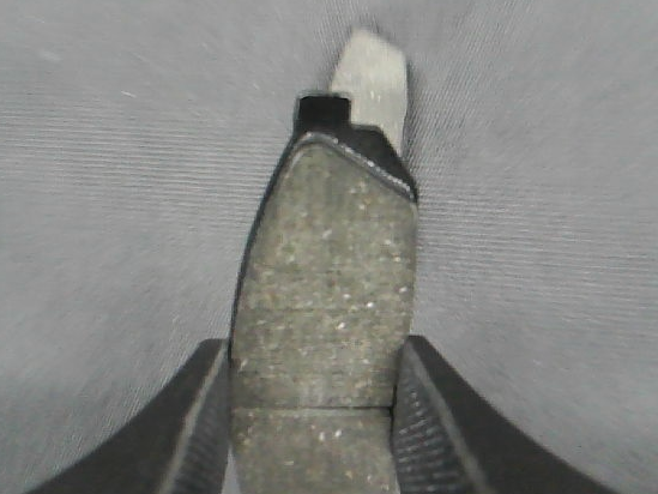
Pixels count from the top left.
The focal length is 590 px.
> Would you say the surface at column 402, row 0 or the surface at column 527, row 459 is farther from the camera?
The surface at column 402, row 0.
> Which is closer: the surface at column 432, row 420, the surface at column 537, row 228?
The surface at column 432, row 420.
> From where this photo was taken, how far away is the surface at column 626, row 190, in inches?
9in.
